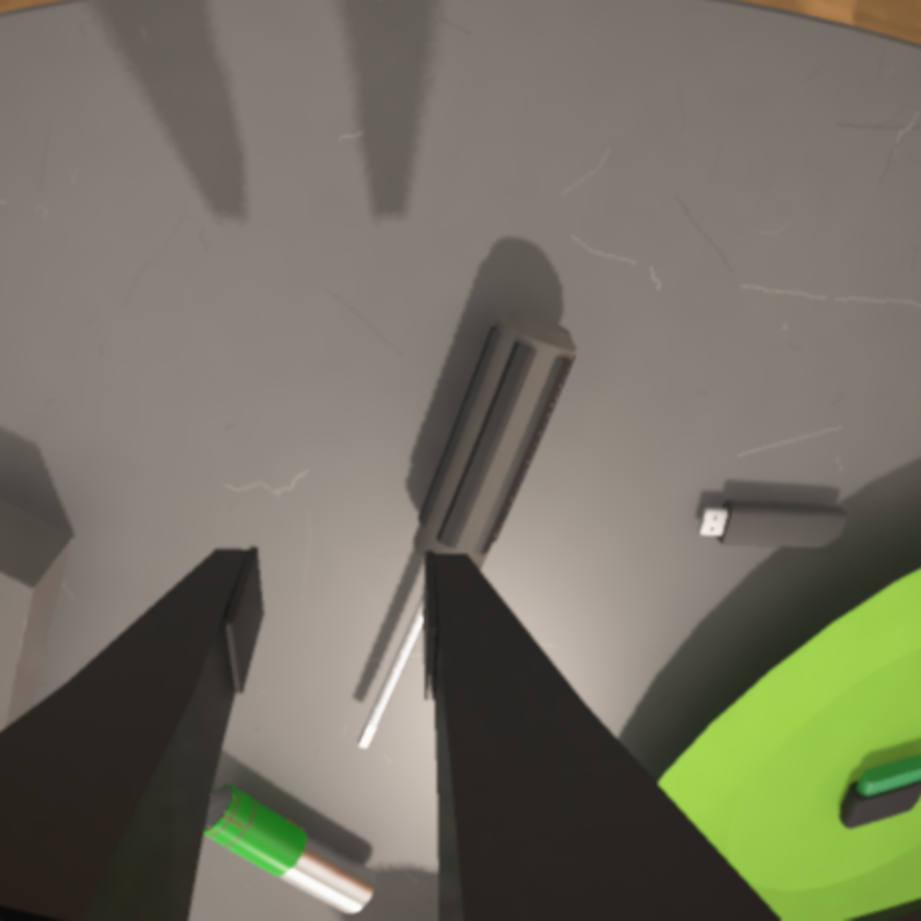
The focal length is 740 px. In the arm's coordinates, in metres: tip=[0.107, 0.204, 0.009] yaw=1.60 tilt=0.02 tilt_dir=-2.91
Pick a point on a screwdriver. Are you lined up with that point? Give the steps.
Screwdriver: pixel (485, 455)
Going straight down, the gripper lands at: (361, 445)
Error right in the image: about 0.030 m
Error up in the image: about 0.007 m
Image right, in the arm's axes = (cos(yaw), sin(yaw)) = (cos(1.60), sin(1.60)) = (-0.029, 1.000)
Image up, in the arm's axes = (-sin(yaw), cos(yaw)) = (-1.000, -0.029)
Move = error right * image right + error up * image up = 0.030 * (-0.029, 1.000) + 0.007 * (-1.000, -0.029) = (-0.008, 0.030) m
New position = tip + move = (0.107, 0.204) + (-0.008, 0.030) = (0.099, 0.234) m
Distance to move = sqrt((-0.008)^2 + 0.030^2) = 0.031 m
Lined up (within 0.02 m)? 0.031 >= 0.02, so no
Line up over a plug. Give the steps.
Plug: pixel (774, 524)
Going straight down, the gripper lands at: (361, 445)
Error right in the image: about 0.118 m
Error up in the image: about -0.019 m
Image right, in the arm's axes = (cos(yaw), sin(yaw)) = (cos(1.60), sin(1.60)) = (-0.029, 1.000)
Image up, in the arm's axes = (-sin(yaw), cos(yaw)) = (-1.000, -0.029)
Move = error right * image right + error up * image up = 0.118 * (-0.029, 1.000) + (-0.019) * (-1.000, -0.029) = (0.016, 0.119) m
New position = tip + move = (0.107, 0.204) + (0.016, 0.119) = (0.123, 0.323) m
Distance to move = sqrt(0.016^2 + 0.119^2) = 0.120 m
Lined up to begin with (within 0.02 m)? 0.120 >= 0.02, so no
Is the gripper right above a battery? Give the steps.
Battery: pixel (287, 851)
Going straight down, the gripper lands at: (361, 445)
Error right in the image: about -0.026 m
Error up in the image: about -0.150 m
Image right, in the arm's axes = (cos(yaw), sin(yaw)) = (cos(1.60), sin(1.60)) = (-0.029, 1.000)
Image up, in the arm's axes = (-sin(yaw), cos(yaw)) = (-1.000, -0.029)
Move = error right * image right + error up * image up = -0.026 * (-0.029, 1.000) + (-0.150) * (-1.000, -0.029) = (0.151, -0.022) m
New position = tip + move = (0.107, 0.204) + (0.151, -0.022) = (0.258, 0.182) m
Distance to move = sqrt(0.151^2 + (-0.022)^2) = 0.153 m
Lined up (within 0.02 m)? 0.153 >= 0.02, so no
